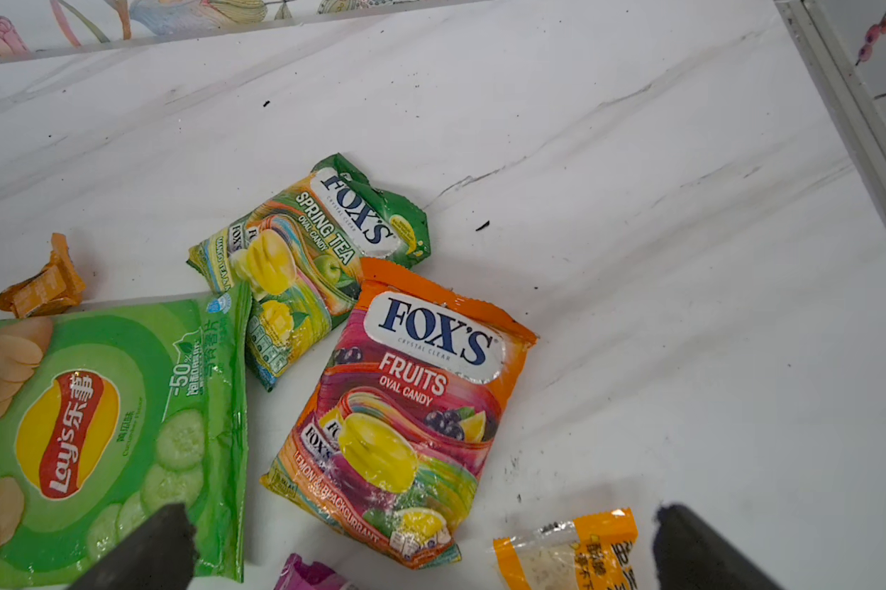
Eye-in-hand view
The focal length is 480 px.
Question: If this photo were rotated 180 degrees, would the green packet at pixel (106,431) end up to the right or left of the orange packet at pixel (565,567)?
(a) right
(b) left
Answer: a

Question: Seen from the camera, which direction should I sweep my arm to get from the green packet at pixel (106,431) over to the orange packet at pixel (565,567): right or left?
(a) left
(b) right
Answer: b

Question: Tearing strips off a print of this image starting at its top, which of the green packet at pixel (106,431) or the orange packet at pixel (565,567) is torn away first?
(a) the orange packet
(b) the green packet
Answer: b

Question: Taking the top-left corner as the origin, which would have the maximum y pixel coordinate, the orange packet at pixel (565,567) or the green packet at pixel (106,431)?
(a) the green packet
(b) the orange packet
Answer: b

